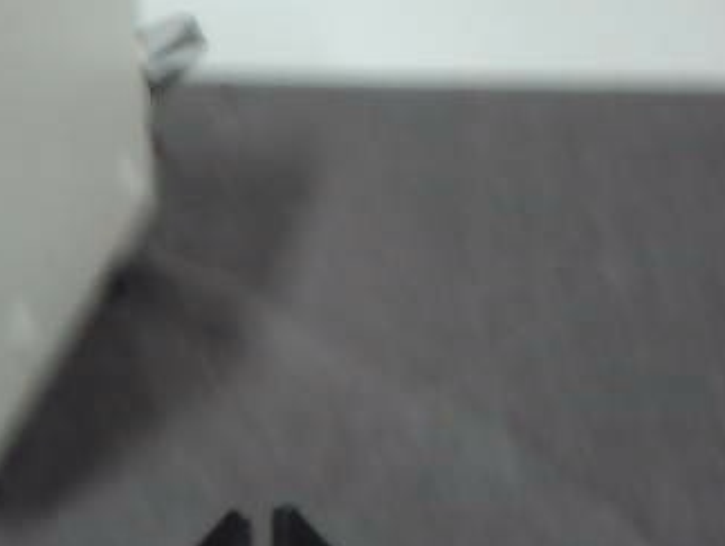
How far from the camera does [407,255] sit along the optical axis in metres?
0.47

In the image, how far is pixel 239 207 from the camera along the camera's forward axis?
50.7 centimetres

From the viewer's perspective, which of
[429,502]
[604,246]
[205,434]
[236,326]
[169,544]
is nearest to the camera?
[169,544]

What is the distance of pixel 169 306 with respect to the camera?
419 mm

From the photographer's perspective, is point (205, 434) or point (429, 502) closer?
point (429, 502)

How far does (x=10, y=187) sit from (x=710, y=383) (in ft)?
0.84

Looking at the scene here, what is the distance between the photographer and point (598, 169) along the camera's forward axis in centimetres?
55.9

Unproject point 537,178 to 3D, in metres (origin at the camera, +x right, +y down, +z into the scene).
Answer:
(0.091, -0.050, 0.548)

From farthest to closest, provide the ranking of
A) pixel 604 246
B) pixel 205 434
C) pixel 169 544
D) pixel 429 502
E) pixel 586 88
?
pixel 586 88 > pixel 604 246 > pixel 205 434 > pixel 429 502 > pixel 169 544

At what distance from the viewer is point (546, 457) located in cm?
34.4

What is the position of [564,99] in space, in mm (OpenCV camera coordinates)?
(126, -109, 660)

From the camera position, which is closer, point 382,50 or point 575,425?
point 575,425

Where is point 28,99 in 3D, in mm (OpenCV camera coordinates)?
(-100, -52, 296)

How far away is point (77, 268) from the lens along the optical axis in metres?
0.35

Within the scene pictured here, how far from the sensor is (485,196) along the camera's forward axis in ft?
1.73

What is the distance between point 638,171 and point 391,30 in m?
0.21

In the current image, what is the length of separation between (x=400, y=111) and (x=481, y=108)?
0.165 ft

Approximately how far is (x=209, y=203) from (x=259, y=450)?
0.20 meters

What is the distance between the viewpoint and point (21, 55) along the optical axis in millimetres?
288

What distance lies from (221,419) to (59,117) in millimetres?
117

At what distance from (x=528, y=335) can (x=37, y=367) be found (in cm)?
19.4

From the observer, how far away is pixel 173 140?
0.58 m
